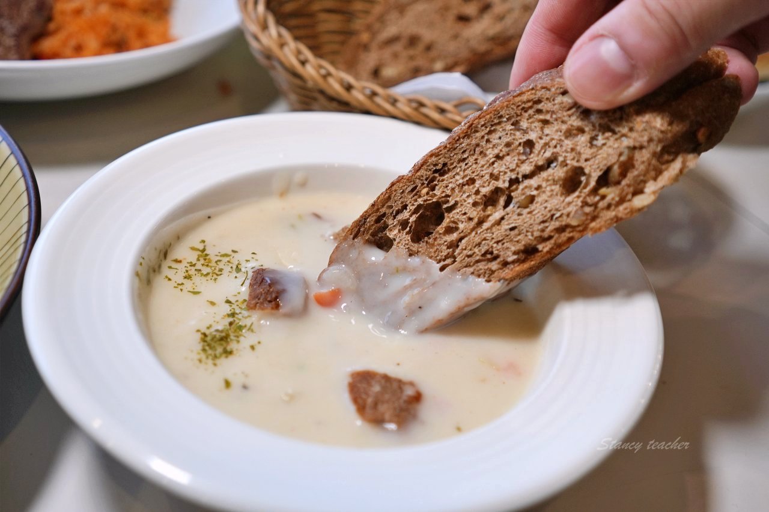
<question>Tell me how far into the scene the slice of rye bread seen at <548, 173> sits, measured from the camera. (Unit: cm) Digits only.</question>
<answer>32.0</answer>
<question>Which lies at the greater depth: point <723, 275> or point <444, 384>?</question>
<answer>point <723, 275></answer>
<question>80 cm — is point <726, 250> closer than that to the camera? True or false?</question>
<answer>True.</answer>
